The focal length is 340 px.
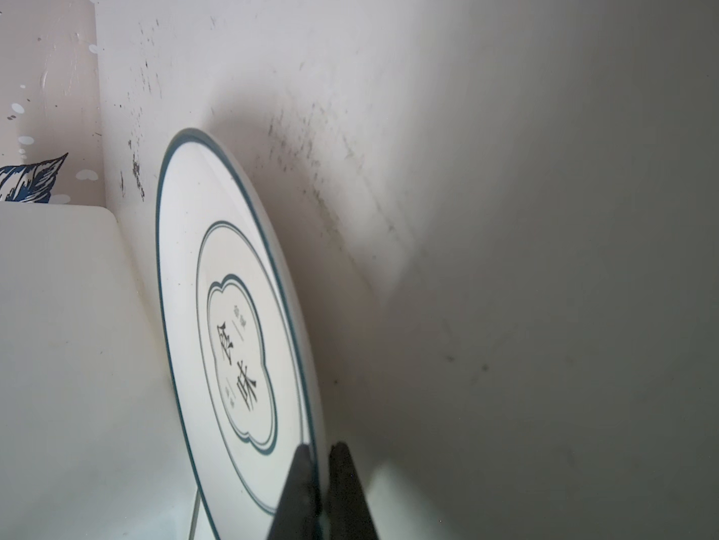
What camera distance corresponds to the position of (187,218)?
0.524 feet

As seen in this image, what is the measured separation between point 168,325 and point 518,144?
21.4 cm

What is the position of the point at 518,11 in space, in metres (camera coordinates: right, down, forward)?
(0.026, -0.040, 0.059)

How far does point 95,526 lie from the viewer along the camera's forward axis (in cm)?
18.6

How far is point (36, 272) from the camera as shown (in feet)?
0.892

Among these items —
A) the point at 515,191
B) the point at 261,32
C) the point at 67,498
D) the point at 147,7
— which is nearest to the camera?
the point at 515,191

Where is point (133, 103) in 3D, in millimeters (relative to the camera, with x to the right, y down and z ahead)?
(-194, -133, 270)

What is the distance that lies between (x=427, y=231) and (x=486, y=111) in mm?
24

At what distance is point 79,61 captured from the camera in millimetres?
385

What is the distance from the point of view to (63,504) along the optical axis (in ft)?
0.588

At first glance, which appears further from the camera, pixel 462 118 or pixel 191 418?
pixel 191 418

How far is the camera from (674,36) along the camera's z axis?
0.155ft

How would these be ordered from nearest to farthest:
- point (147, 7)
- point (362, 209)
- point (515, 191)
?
1. point (515, 191)
2. point (362, 209)
3. point (147, 7)

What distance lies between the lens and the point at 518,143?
0.202 ft

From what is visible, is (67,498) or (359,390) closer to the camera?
(359,390)

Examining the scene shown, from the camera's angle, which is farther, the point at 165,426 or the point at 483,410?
the point at 165,426

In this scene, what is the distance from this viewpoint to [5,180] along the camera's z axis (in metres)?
0.407

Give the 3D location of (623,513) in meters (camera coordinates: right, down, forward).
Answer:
(0.041, 0.036, 0.059)

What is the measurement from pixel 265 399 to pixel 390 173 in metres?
0.097

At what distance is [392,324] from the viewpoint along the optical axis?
89 mm

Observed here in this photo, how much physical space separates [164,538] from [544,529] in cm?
26.9

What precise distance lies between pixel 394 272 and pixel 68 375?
269 mm

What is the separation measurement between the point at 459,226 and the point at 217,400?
6.13 inches
